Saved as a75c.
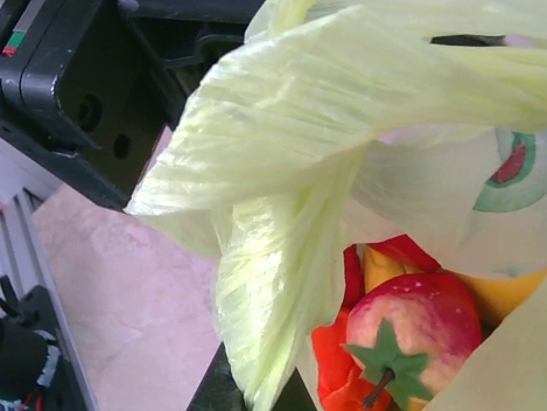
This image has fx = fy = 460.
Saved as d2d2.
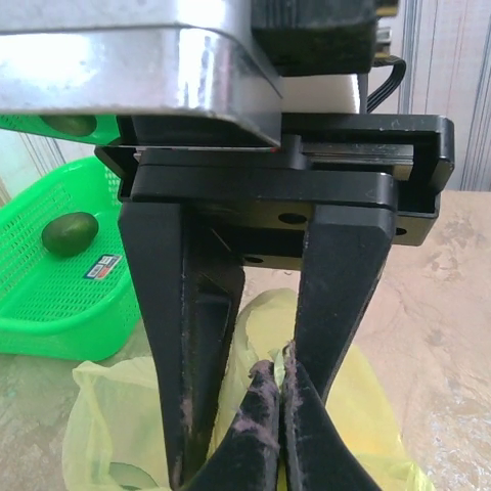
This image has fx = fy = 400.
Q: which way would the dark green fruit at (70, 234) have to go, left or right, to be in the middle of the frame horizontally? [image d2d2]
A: right
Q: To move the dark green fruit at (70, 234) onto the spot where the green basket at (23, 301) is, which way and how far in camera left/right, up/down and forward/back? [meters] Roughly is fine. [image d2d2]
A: left 0.04 metres, then down 0.09 metres, then back 0.04 metres
